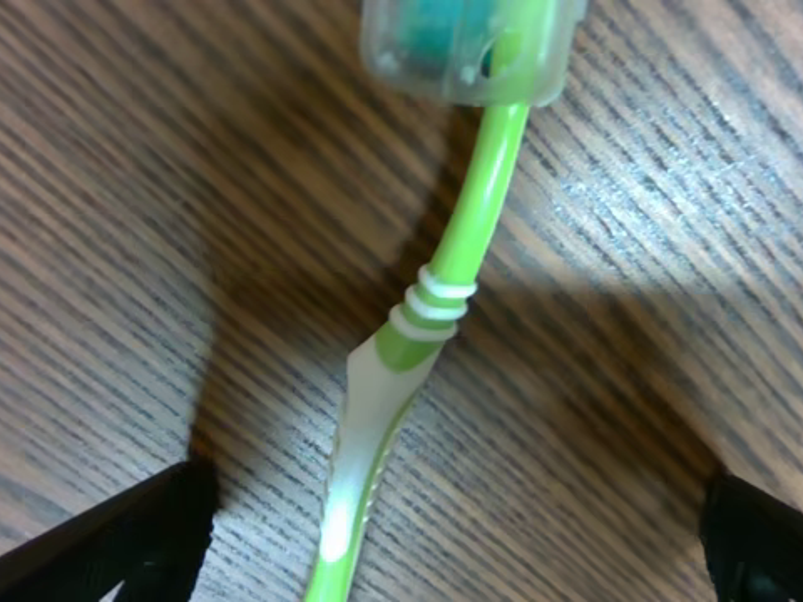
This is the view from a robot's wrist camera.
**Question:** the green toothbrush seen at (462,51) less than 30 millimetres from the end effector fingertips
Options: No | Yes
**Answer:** No

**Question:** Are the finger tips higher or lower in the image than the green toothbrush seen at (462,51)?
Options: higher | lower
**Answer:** lower

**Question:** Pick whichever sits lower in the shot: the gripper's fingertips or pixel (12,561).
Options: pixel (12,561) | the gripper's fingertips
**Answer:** pixel (12,561)

